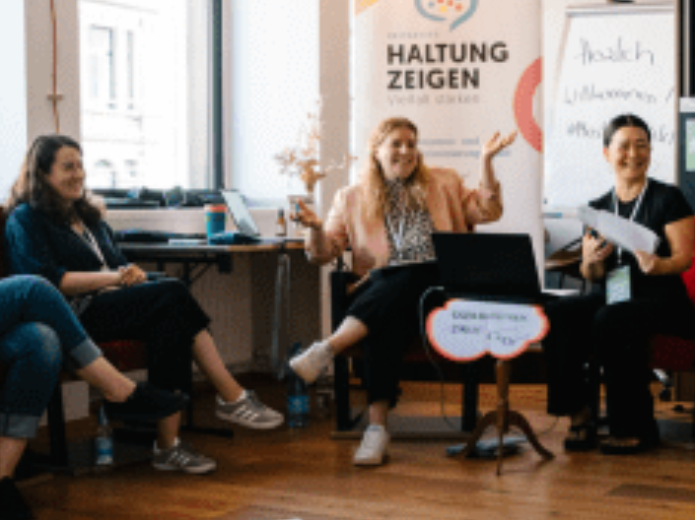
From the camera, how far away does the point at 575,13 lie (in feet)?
23.5

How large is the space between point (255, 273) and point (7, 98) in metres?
1.61

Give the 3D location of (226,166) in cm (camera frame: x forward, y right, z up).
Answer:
(685, -68, 54)

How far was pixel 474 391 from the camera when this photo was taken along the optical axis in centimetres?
448

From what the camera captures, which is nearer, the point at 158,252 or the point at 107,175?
the point at 158,252

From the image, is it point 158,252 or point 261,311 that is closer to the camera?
point 158,252

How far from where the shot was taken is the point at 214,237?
535 cm

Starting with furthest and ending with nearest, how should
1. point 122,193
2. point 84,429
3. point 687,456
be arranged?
1. point 122,193
2. point 84,429
3. point 687,456

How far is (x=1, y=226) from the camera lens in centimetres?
452

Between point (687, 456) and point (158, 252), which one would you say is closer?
point (687, 456)

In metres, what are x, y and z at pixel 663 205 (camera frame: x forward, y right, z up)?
(4.32, 1.24, 0.22)

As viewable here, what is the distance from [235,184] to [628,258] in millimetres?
3117

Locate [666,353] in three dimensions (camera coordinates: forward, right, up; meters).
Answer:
(4.21, 1.22, -0.36)

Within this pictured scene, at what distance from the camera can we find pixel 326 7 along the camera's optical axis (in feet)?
21.4

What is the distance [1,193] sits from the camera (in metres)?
5.36

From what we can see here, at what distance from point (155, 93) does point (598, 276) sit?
10.4 ft

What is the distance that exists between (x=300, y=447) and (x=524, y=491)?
45.1 inches

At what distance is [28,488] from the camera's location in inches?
155

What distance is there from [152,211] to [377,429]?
7.10 ft

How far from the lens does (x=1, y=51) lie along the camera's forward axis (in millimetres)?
5312

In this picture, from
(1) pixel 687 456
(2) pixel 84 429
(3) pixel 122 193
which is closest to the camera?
(1) pixel 687 456

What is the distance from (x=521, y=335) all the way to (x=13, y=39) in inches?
108

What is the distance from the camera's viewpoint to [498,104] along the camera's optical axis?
5.82m
